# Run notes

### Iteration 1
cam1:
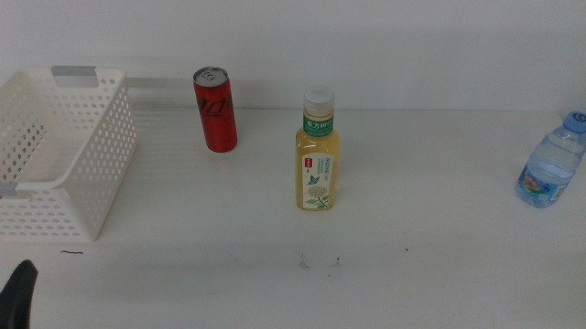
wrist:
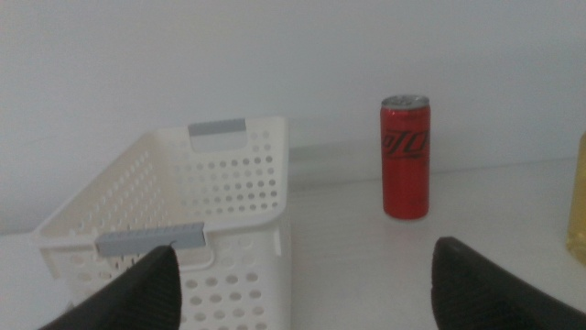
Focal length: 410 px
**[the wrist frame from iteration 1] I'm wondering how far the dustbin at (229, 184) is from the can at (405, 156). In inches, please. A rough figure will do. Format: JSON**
{"estimate_in": 9}

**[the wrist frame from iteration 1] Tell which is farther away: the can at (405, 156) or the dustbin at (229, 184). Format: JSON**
{"estimate": "dustbin"}


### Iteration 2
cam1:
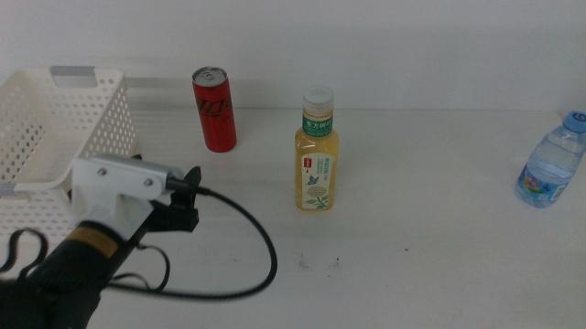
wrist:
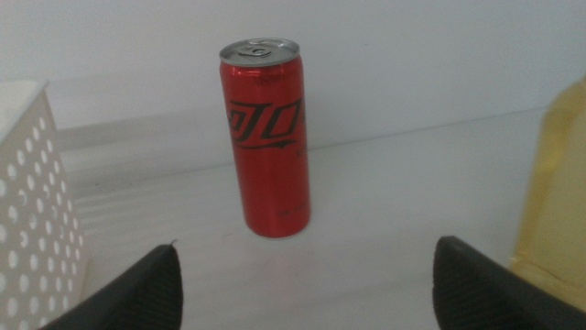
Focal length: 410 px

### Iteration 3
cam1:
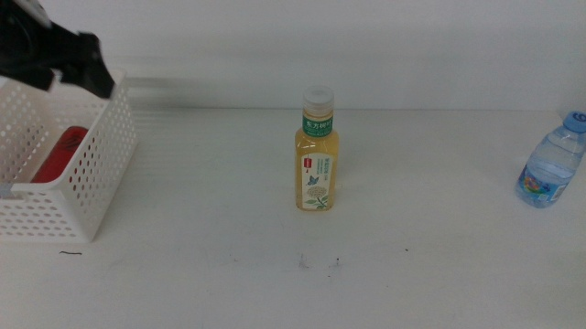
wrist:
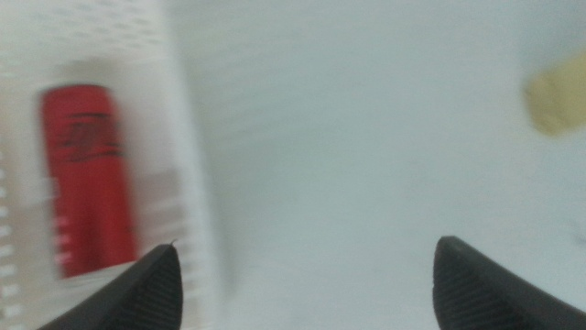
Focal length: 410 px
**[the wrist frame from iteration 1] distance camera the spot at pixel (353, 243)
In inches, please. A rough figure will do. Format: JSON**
{"estimate_in": 19}

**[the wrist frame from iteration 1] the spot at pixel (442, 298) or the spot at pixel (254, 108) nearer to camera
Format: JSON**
{"estimate": "spot at pixel (442, 298)"}

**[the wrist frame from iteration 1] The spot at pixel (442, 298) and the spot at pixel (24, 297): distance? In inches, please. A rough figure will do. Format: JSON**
{"estimate_in": 20}

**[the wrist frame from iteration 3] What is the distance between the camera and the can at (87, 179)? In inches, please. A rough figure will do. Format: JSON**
{"estimate_in": 12}

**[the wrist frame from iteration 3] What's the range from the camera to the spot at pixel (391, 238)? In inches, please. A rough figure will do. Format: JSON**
{"estimate_in": 14}

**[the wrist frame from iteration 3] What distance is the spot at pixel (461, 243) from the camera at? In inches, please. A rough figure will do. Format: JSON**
{"estimate_in": 4}

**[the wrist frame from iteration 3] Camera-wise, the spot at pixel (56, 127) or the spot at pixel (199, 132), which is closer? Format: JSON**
{"estimate": "spot at pixel (56, 127)"}

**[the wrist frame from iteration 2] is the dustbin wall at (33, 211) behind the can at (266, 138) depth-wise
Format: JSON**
{"estimate": false}

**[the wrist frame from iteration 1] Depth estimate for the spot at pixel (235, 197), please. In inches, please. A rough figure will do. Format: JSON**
{"estimate_in": 22}

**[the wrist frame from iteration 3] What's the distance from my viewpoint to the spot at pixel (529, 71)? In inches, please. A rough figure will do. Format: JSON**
{"estimate_in": 15}

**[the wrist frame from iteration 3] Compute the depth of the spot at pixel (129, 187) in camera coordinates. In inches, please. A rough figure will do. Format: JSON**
{"estimate_in": 13}

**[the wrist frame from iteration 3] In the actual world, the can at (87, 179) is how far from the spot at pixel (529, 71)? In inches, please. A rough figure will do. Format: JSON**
{"estimate_in": 15}

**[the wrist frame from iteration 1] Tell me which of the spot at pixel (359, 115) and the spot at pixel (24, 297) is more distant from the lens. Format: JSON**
{"estimate": "spot at pixel (359, 115)"}

